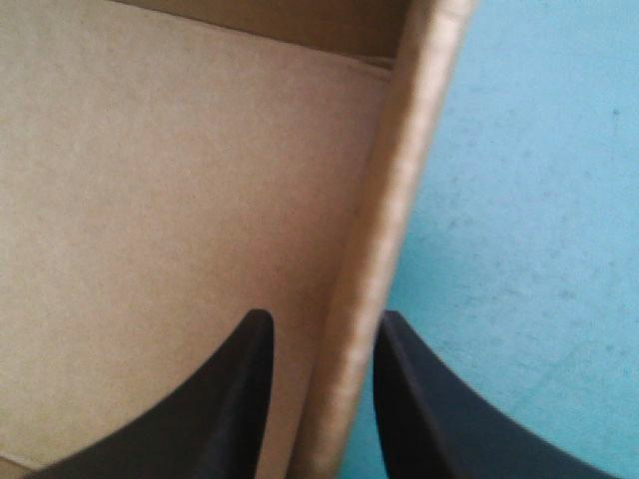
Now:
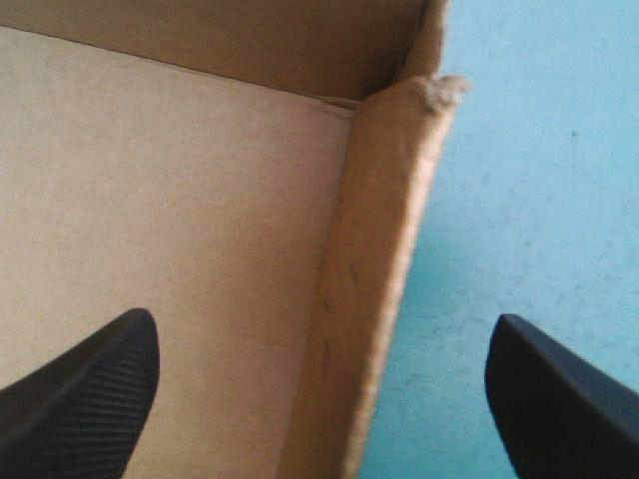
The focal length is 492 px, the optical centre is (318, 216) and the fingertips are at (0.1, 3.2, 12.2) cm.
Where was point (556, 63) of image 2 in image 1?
[601, 41]
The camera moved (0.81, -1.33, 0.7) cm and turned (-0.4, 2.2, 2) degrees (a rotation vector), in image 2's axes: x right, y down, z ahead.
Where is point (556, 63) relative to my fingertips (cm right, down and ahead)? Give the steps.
Same point in image 1: (601, 41)
Lens distortion: small
With the camera's turn undone = (601, 41) rotated by (0.4, -2.2, -2) degrees = (571, 32)
Disparity in y = 32 - 63 = -31 px
Pixels from centre = 32 - 216 = -184 px
Depth = (focal length · move down - pixels from centre · move ahead) / disparity = (492 · (-1.33) - (-184) · 0.7) / (-31) = (-654.36 - (-128.8)) / (-31) = -525.56 / (-31) = 17.0 cm
Right of the camera = (x - centre x) · depth / focal length = (556 - 318) · 17.0 / 492 = 8.2 cm
Down from the camera = (y - centre y) · depth / focal length = (63 - 216) · 17.0 / 492 = -5.3 cm
From the fingertips = (right, down, depth) - fingertips = (8.2, -5.3, 17.0) - (0.1, 3.2, 12.2) = (8.1, -8.5, 4.8) cm
Would the fingertips close on that exact spot? no
